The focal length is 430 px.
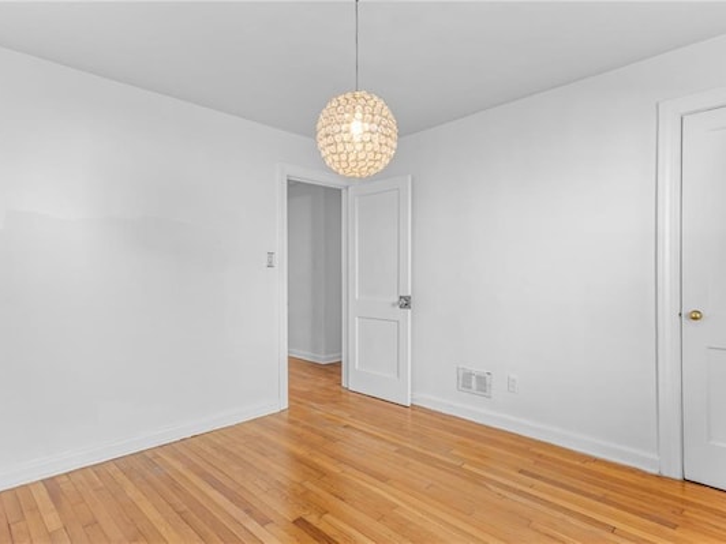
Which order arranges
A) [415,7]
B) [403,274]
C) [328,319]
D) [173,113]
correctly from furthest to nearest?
[328,319] → [403,274] → [173,113] → [415,7]

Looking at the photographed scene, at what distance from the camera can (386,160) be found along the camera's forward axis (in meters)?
1.91

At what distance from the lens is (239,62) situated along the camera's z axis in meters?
2.58

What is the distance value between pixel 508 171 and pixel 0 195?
325 centimetres

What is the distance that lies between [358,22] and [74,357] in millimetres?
2556

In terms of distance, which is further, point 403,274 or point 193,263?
point 403,274

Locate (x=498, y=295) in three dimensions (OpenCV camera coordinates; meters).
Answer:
(1.05, 0.18, 3.28)

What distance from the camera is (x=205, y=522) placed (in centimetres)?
205

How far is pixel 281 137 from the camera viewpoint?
12.3 ft

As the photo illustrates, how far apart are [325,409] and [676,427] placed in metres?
2.50

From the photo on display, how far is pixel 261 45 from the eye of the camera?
2393 mm

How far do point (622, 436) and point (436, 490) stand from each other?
127 cm

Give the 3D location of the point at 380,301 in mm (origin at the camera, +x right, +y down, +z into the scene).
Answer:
(163, 285, 4054)

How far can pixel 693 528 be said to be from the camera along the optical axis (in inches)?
78.1

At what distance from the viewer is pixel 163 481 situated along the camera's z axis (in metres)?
2.45

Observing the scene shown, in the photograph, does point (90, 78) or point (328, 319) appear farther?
point (328, 319)

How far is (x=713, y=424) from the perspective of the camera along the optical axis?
7.75 ft

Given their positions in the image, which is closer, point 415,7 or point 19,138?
point 415,7

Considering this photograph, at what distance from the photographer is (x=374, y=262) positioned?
4117 millimetres

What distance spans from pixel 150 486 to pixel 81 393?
765mm

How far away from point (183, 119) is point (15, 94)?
0.97m

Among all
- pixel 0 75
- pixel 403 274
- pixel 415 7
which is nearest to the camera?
pixel 415 7

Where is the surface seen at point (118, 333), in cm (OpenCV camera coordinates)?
(-162, 41, 283)
